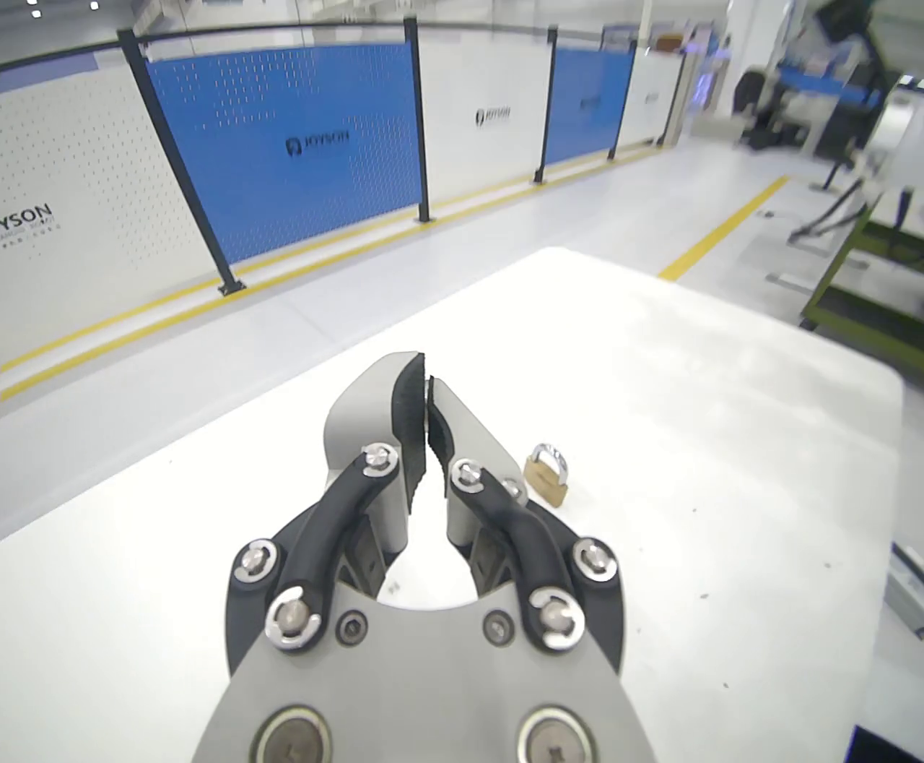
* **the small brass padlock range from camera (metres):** 0.310
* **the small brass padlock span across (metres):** 0.043
